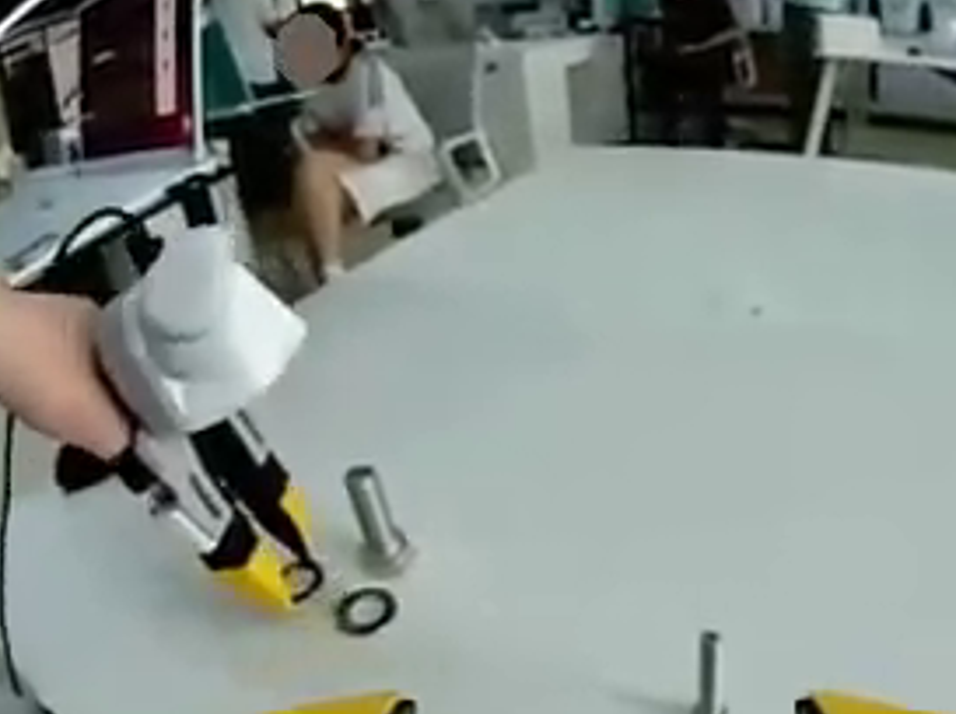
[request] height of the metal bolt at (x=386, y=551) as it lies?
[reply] 0.062 meters
